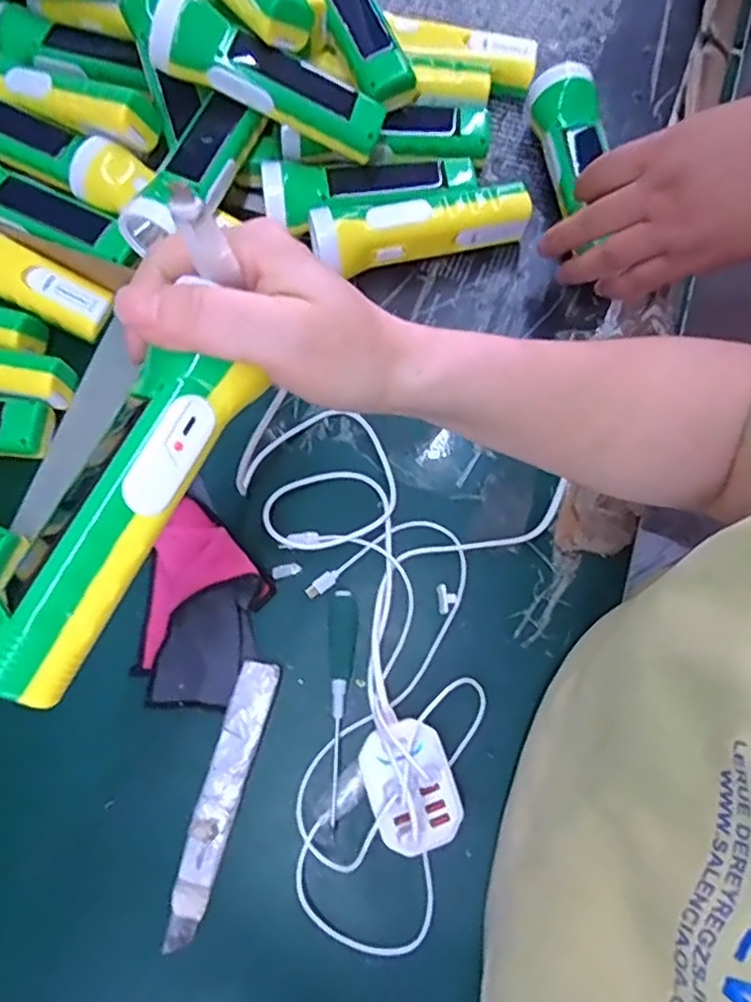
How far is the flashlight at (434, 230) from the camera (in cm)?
49.5
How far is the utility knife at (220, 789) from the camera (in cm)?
41.7
